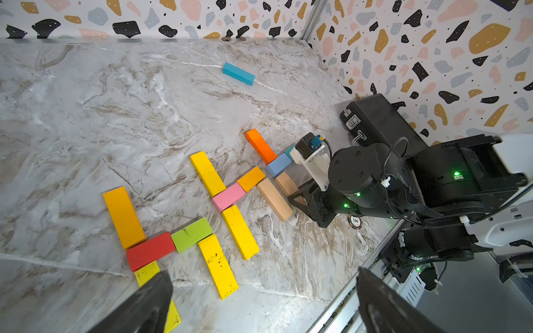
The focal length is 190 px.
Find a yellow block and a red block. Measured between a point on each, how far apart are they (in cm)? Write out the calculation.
Yellow block: pixel (219, 267), depth ≈ 29.9 cm
Red block: pixel (156, 247), depth ≈ 28.2 cm
Gap across the image ≈ 9.8 cm
Depth gap = 29.9 - 28.2 = 1.7 cm
Distance = √(gap across the image² + depth gap²) = √(9.8² + 1.7²) = 9.9 cm
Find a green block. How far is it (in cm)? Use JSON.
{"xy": [186, 237], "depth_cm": 30.3}
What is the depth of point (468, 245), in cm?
34.5
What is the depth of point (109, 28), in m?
0.440
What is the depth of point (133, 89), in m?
0.407
